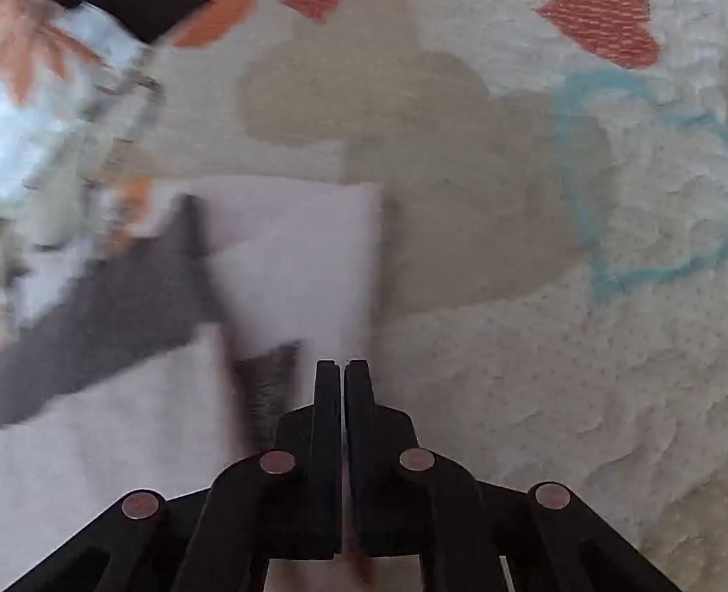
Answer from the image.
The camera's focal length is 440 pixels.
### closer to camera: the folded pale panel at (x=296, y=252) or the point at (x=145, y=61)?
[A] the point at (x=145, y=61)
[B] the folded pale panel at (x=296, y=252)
B

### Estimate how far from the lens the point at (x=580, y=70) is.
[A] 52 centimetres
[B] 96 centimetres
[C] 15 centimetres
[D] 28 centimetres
C

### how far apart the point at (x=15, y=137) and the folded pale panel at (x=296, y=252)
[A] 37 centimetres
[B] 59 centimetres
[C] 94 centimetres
A

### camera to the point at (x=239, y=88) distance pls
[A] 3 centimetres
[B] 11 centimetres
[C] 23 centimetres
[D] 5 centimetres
C

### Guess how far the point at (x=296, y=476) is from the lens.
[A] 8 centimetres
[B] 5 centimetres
A

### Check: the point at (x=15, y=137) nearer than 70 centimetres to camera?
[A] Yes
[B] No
A

